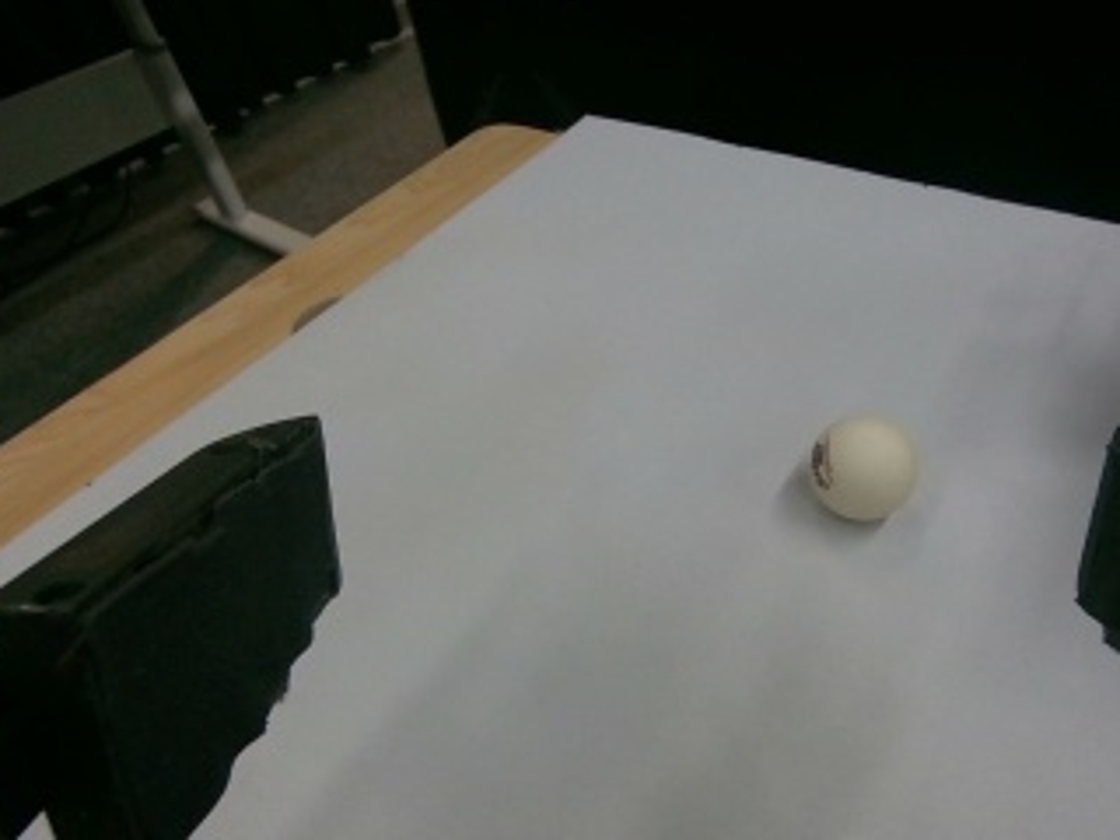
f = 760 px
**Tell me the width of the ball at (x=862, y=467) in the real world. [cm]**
3.8 centimeters

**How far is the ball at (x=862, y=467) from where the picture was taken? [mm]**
273 millimeters

